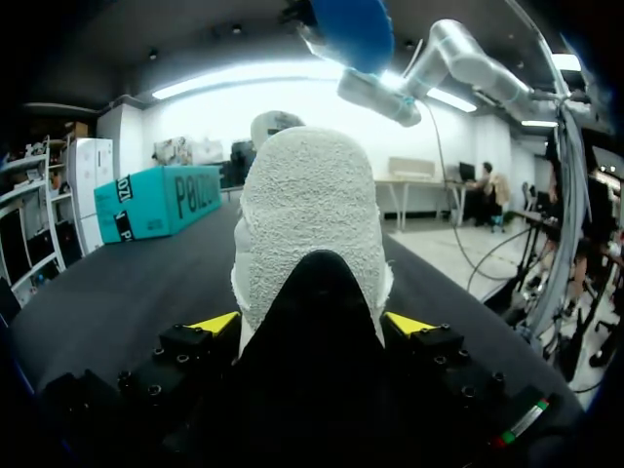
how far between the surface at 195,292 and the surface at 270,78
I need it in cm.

352.7 cm

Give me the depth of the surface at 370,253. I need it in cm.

9.1 cm

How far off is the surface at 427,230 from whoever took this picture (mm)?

2857 mm

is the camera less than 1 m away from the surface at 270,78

no

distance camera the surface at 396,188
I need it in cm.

309.6 cm

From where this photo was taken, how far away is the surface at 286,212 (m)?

0.089 m

